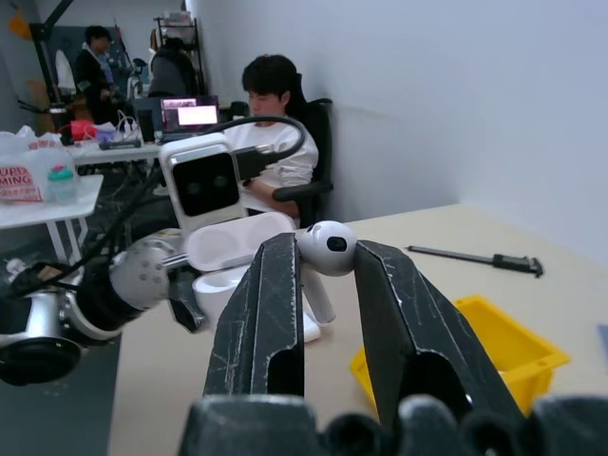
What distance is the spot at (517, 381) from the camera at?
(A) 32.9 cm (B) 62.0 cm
(A) 32.9 cm
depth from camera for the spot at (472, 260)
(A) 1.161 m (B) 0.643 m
(B) 0.643 m
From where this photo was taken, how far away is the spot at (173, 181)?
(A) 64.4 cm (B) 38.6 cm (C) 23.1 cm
(C) 23.1 cm
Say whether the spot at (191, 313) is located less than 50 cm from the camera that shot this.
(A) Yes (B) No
(A) Yes
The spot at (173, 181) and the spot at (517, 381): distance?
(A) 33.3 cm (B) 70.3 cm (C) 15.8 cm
(A) 33.3 cm
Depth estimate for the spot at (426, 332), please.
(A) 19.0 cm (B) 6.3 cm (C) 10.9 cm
(B) 6.3 cm
